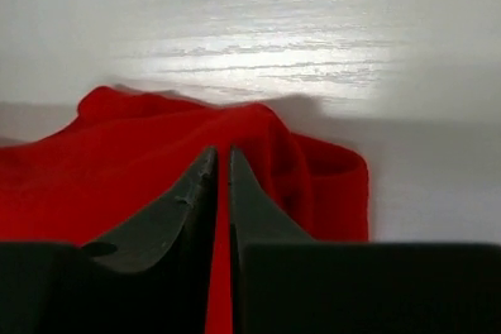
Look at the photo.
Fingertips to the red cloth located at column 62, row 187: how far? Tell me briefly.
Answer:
My estimate: 8.6 centimeters.
